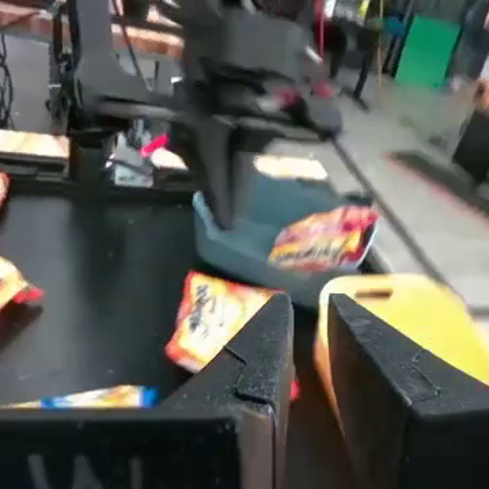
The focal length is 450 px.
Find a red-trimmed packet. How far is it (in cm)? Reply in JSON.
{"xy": [323, 243], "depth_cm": 50.1}
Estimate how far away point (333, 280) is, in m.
0.43
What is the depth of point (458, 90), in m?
5.27
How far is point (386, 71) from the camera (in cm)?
513.8
